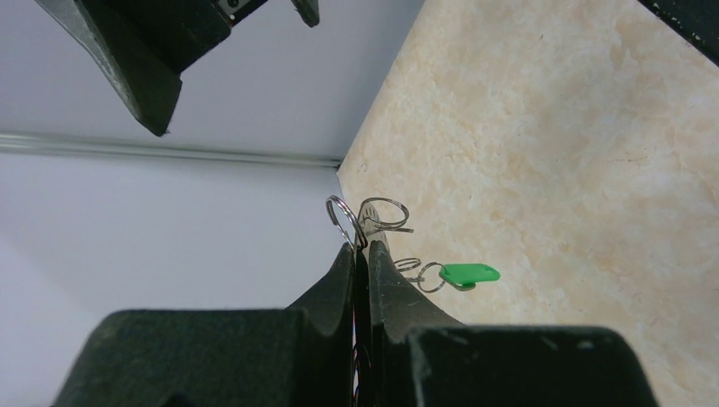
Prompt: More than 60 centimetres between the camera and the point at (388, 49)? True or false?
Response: True

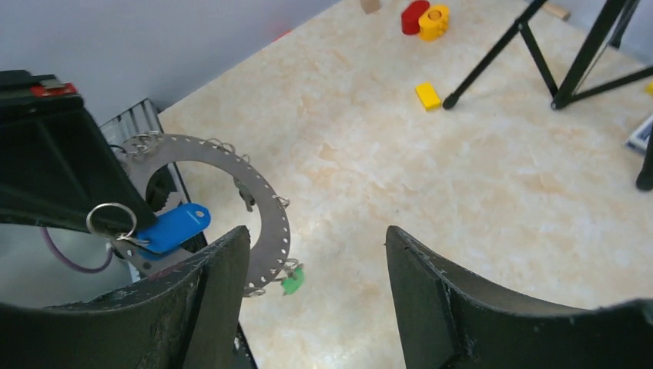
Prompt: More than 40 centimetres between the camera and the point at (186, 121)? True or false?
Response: True

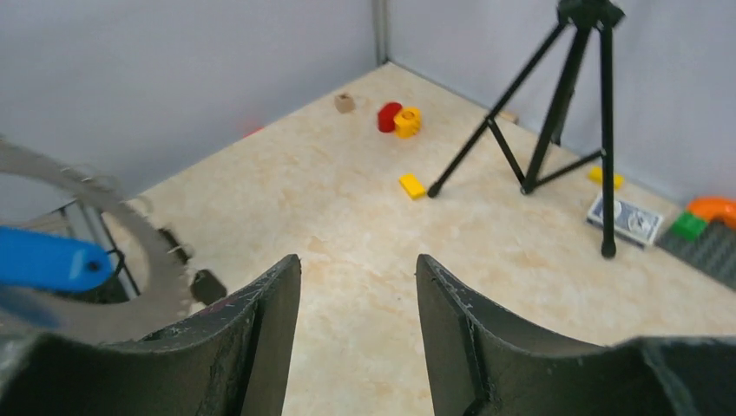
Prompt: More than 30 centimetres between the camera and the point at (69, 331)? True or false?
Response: False

